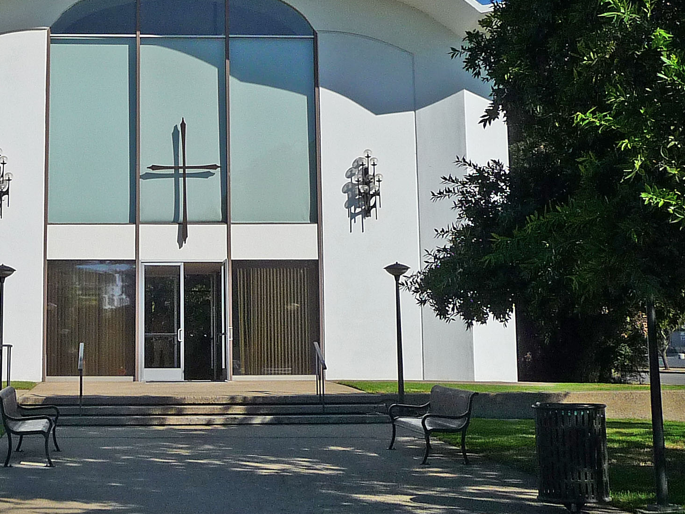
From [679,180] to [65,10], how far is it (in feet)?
70.8

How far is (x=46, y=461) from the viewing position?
1355cm

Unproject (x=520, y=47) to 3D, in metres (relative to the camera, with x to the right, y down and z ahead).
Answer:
(1.54, -1.83, 9.98)

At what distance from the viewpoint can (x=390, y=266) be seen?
1988cm

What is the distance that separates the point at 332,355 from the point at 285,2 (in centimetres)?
857

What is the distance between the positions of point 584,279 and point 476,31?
529 centimetres

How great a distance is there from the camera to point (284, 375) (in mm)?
26392

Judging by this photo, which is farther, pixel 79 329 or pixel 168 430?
pixel 79 329

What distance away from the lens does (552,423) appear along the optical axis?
10350 mm

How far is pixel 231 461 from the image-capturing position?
14088 mm

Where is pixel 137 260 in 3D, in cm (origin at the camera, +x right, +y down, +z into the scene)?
(-476, 8, 2594)

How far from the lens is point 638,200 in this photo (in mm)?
7698

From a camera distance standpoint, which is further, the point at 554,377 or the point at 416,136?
the point at 554,377

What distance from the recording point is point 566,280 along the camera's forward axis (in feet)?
38.2

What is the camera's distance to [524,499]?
1119 centimetres

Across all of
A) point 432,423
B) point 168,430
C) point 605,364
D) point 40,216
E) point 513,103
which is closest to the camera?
point 513,103

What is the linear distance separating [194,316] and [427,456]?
42.4ft

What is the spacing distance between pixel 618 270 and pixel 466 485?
15.0ft

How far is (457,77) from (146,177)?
7862 millimetres

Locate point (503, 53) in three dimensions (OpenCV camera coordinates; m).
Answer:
(1.47, -1.88, 10.53)

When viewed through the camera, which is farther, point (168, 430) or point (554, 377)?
point (554, 377)

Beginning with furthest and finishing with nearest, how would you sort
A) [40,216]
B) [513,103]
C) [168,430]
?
1. [40,216]
2. [168,430]
3. [513,103]

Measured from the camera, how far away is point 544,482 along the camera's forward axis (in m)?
10.5
